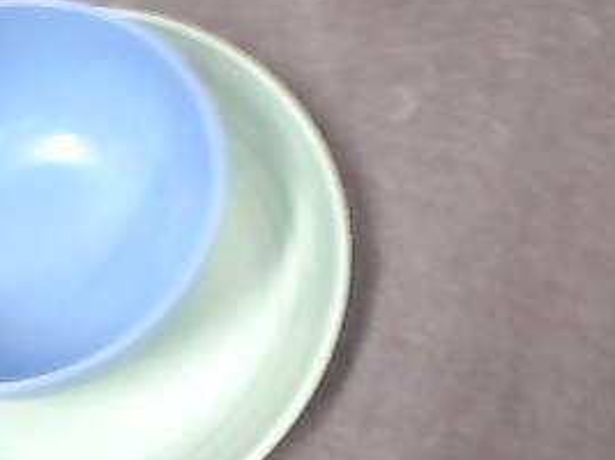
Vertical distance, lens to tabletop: 335 millimeters.
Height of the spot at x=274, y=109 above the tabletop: 21 millimeters.
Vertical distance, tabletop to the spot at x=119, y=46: 49 millimeters.
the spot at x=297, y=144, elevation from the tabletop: 20 millimeters.
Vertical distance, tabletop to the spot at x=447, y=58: 0 millimeters.
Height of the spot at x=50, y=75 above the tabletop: 27 millimeters.
